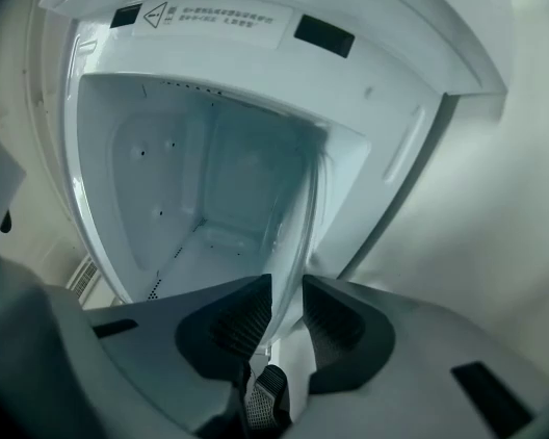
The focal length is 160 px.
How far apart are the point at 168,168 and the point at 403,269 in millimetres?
310

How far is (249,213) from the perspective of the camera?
0.378 meters

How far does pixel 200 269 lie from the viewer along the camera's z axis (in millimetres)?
298

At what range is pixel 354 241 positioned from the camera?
8.9cm

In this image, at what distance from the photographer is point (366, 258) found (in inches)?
4.29

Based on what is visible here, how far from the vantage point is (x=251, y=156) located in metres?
0.302

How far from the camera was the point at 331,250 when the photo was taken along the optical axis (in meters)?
0.094

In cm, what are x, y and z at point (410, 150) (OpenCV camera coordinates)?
(6.6, -3.3, 5.6)

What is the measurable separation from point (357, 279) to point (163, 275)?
11.61 inches

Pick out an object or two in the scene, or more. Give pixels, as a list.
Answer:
- clear glass turntable plate (301, 211)

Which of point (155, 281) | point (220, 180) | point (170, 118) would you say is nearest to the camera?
point (170, 118)

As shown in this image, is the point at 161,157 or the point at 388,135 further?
the point at 161,157

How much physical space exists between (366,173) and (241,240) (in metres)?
0.360

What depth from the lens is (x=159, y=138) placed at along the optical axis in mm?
172

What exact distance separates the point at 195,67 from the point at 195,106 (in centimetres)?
21.2

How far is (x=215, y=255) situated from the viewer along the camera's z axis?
342mm

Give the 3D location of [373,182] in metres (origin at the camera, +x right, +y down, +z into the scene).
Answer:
(0.049, -0.018, 0.068)
